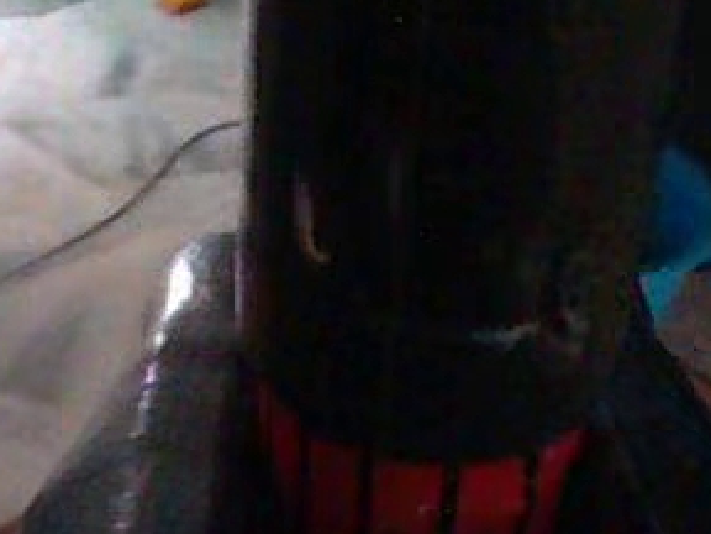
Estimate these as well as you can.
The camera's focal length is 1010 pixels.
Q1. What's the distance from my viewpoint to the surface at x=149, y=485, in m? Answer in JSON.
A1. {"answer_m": 0.061}

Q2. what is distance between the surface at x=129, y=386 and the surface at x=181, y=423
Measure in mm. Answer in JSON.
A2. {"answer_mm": 8}

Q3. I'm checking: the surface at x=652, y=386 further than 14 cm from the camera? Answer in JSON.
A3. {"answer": false}

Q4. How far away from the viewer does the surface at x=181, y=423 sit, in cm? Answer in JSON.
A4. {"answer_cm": 6.5}

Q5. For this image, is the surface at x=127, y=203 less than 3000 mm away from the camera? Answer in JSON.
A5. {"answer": true}

